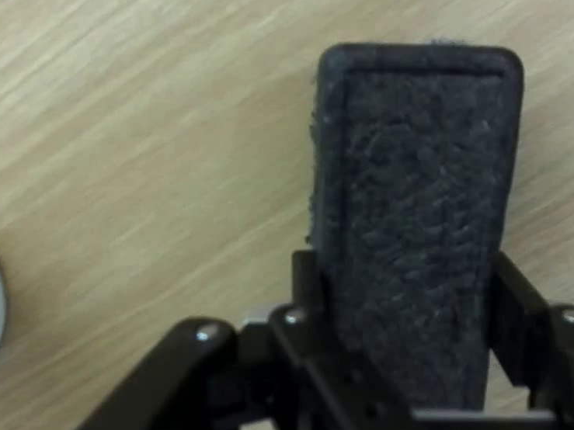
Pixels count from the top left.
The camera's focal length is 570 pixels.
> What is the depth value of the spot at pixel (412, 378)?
157mm
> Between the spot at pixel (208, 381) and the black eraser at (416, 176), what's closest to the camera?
The spot at pixel (208, 381)
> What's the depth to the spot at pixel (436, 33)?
178mm
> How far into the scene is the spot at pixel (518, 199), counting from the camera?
191mm
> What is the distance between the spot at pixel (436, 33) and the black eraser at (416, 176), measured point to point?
61mm
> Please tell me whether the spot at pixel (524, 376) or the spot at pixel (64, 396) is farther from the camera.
The spot at pixel (64, 396)
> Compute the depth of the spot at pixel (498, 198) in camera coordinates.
143mm
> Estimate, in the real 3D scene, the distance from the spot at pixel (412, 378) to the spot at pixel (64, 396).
149mm
